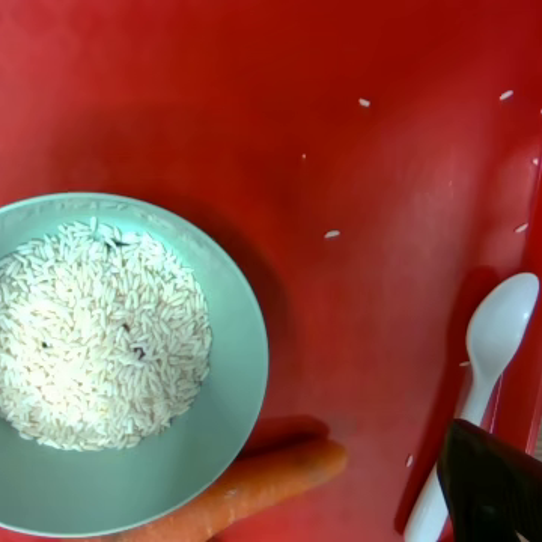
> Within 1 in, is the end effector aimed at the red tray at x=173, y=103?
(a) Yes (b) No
b
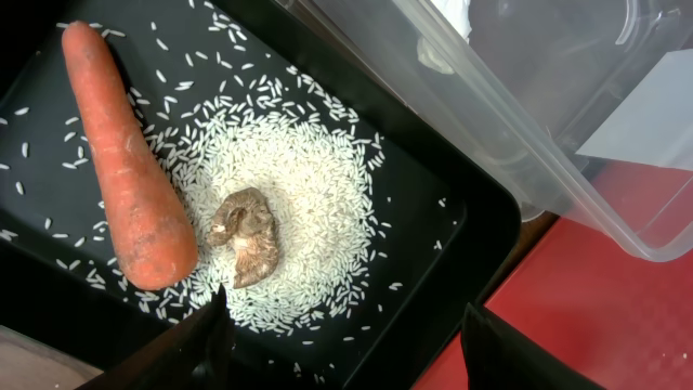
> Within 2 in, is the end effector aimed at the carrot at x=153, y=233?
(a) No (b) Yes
a
